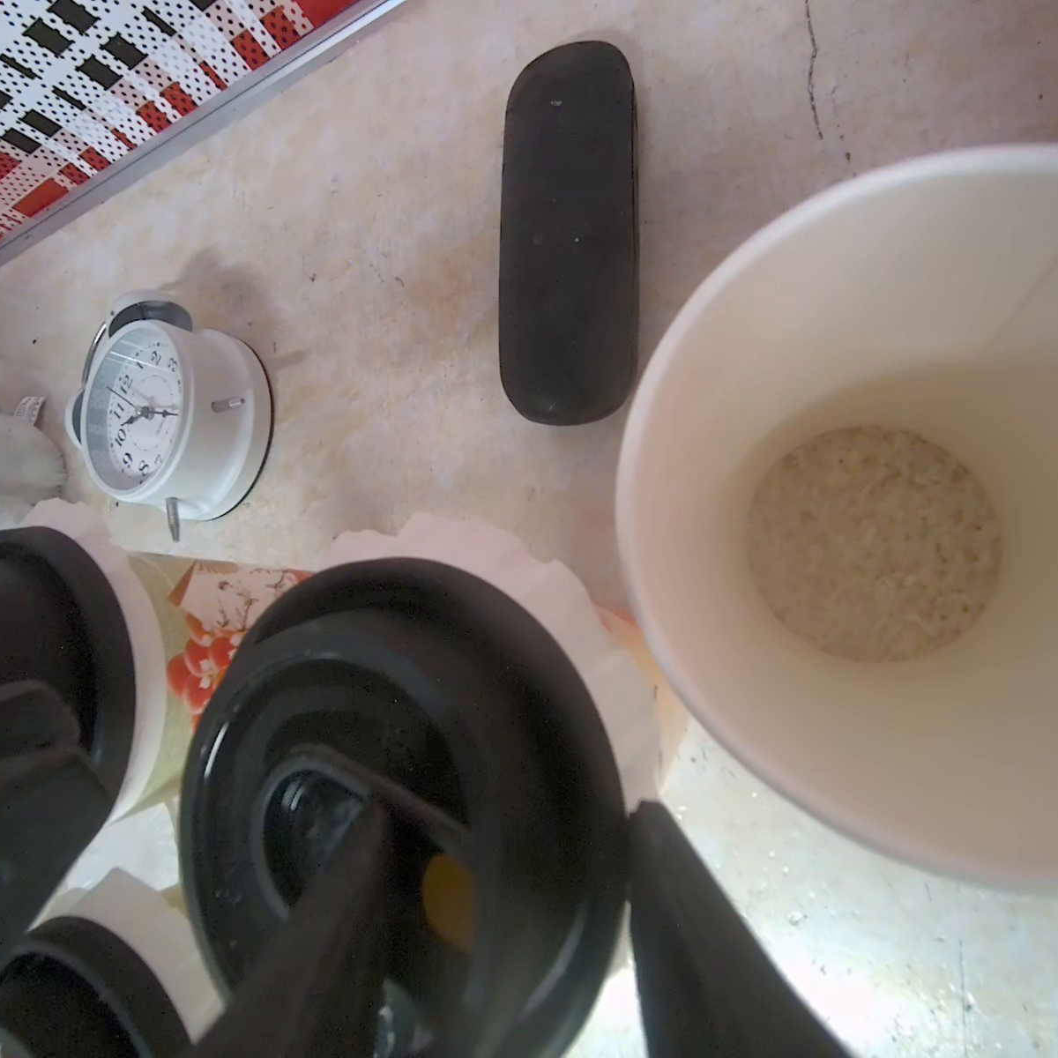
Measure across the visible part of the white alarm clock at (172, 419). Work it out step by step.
Physical size: about 13.0 cm
Edge pixels: (84, 365), (259, 472)
Apparent size = sqrt((259 - 84)^2 + (472 - 365)^2) = 205 px
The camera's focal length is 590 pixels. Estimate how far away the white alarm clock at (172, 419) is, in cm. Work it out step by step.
Depth = focal length * physical size / apparent size = 590 * 13.0 / 205 = 37.4 cm
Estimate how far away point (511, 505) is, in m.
0.299
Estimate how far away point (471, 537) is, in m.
0.114
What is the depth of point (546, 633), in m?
0.100
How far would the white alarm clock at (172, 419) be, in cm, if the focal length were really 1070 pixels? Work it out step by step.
Depth = focal length * physical size / apparent size = 1070 * 13.0 / 205 = 67.9 cm
